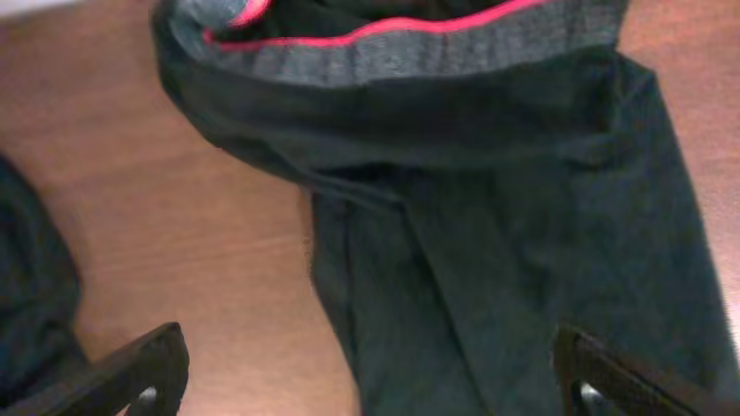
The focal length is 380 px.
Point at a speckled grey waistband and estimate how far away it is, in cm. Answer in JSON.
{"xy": [559, 27], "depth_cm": 25.7}
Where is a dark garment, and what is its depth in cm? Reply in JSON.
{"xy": [481, 154], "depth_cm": 26.2}
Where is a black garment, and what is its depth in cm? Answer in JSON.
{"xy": [42, 356], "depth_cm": 27.7}
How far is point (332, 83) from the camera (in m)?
0.272
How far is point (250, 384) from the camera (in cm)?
28.9
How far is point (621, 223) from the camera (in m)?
0.271
